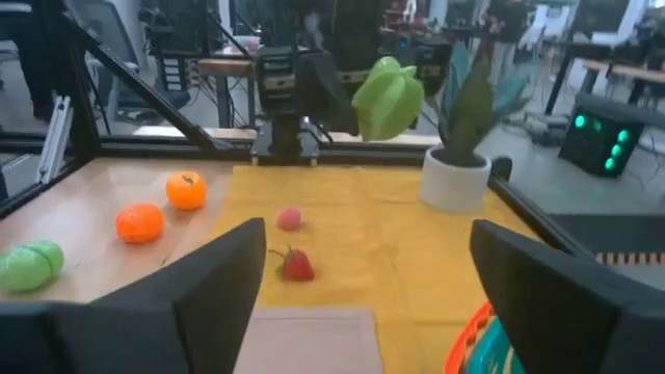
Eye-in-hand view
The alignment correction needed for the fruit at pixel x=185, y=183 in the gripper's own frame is 21 cm left and 10 cm down.
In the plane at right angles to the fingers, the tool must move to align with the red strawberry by 5 cm left and 15 cm down.
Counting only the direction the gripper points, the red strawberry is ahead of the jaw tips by 21 cm.
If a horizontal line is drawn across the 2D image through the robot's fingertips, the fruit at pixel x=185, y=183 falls above it.
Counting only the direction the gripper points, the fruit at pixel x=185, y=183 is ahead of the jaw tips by 33 cm.
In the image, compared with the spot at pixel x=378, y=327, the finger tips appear higher.
